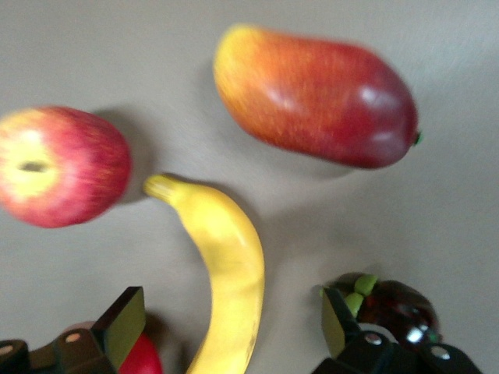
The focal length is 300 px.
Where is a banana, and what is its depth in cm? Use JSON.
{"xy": [222, 231], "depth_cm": 18.8}
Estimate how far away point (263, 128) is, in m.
0.164
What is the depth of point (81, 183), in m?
0.159
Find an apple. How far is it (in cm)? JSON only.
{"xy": [66, 160], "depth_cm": 15.6}
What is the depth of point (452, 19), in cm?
19.0
